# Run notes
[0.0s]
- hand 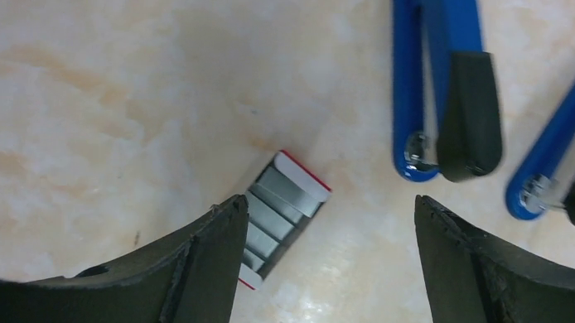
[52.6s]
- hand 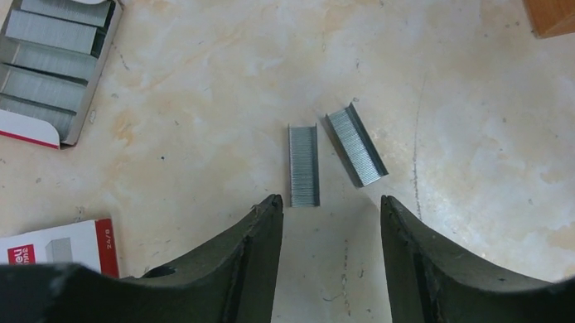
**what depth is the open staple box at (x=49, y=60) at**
~15 cm.

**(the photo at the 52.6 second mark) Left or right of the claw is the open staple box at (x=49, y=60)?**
Left.

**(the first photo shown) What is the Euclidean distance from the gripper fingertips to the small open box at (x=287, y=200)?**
~6 cm.

